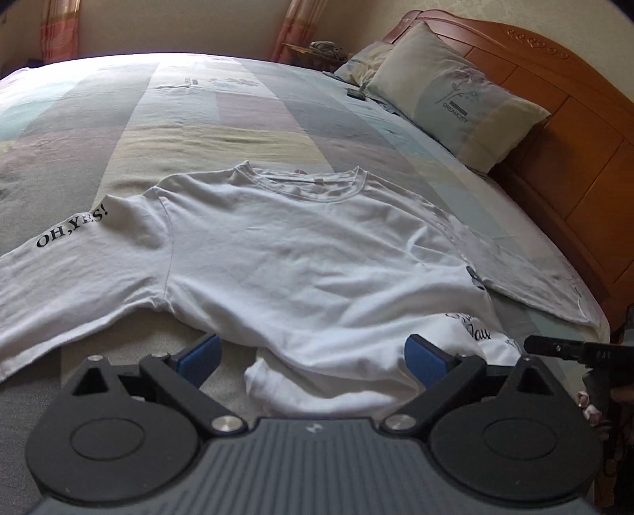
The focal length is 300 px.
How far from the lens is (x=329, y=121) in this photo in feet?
2.116

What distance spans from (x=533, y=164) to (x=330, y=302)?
938mm

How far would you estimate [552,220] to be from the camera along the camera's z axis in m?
0.690

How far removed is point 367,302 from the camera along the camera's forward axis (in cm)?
28.2

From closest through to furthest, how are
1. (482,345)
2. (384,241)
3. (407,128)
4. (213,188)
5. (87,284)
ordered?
(87,284) < (482,345) < (213,188) < (384,241) < (407,128)

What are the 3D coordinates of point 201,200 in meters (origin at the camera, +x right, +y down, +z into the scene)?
(-0.130, -0.078, 0.317)

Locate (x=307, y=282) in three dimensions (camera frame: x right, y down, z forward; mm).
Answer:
(-7, 14, 286)

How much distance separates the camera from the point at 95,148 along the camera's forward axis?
321 mm

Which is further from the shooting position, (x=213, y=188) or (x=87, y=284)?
(x=213, y=188)

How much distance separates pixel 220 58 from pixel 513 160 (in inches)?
50.47

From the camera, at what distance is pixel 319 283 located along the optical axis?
0.946 feet

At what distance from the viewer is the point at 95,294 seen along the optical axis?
0.622 feet

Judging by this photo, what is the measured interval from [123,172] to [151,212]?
3.85 inches

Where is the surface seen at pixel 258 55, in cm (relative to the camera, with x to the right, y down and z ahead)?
(-43.6, -168.4, 186.8)

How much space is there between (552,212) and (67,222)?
1.114 m

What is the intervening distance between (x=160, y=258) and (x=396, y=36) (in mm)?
1757

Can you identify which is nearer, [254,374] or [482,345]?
[254,374]

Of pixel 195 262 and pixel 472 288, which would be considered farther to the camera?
pixel 472 288

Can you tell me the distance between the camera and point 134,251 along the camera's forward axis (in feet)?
0.780

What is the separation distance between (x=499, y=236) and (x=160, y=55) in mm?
1383

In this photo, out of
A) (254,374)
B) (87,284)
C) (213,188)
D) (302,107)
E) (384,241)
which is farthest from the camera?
(302,107)

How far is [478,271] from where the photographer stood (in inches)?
15.60

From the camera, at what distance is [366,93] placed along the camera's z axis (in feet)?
3.738
